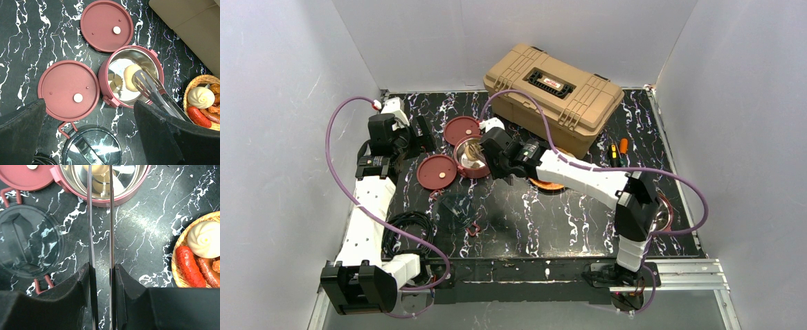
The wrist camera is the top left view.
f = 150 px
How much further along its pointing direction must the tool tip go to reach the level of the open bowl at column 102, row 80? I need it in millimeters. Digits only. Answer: 142
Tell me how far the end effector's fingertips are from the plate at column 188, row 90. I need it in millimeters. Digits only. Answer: 381
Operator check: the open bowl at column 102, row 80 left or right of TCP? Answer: right
